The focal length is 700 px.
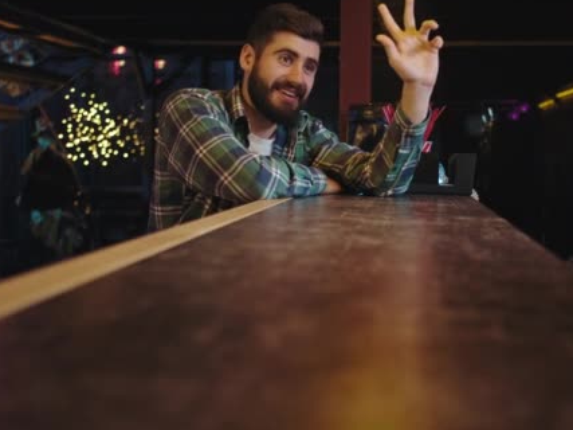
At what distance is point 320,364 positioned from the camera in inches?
15.1

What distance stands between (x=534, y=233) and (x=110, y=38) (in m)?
7.26

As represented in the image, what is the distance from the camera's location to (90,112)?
8.97m

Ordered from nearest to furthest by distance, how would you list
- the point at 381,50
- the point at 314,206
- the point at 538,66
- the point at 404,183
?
the point at 314,206
the point at 404,183
the point at 381,50
the point at 538,66

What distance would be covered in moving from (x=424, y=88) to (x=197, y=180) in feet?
2.61

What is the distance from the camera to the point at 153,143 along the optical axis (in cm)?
912

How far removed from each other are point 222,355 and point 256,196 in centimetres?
174

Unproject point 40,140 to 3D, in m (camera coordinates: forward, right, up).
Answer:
(7.47, -2.59, 0.79)

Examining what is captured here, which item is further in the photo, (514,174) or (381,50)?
(514,174)

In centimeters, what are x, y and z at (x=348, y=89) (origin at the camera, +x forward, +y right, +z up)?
(362, 32, 65)

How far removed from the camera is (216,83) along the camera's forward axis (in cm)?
1073

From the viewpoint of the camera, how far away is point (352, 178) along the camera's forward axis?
261 cm

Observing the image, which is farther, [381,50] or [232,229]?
[381,50]

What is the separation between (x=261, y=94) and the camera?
2551mm

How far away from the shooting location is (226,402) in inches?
12.7

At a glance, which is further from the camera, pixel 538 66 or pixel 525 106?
pixel 525 106

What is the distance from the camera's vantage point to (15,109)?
674 cm

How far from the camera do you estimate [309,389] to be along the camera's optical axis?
1.13ft

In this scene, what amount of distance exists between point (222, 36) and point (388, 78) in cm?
209

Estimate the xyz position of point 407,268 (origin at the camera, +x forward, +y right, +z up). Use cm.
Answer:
(74, 13, -6)

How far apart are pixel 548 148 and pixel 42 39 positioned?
26.3ft

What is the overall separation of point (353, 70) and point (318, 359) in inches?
134

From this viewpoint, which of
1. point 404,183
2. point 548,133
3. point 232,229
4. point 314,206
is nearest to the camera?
point 232,229
